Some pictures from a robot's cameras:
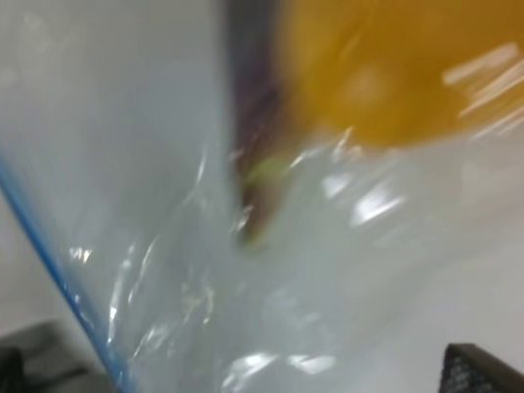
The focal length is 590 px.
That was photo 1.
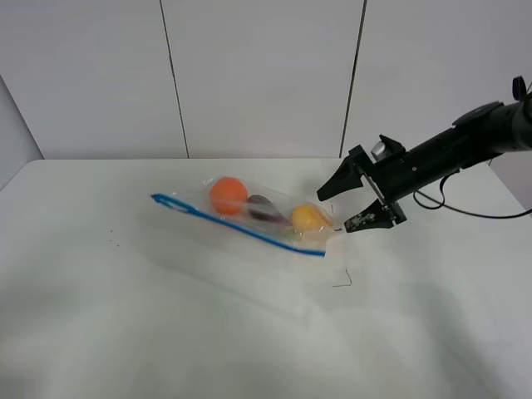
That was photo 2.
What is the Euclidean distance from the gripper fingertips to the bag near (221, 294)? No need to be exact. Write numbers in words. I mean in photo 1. twenty-four centimetres
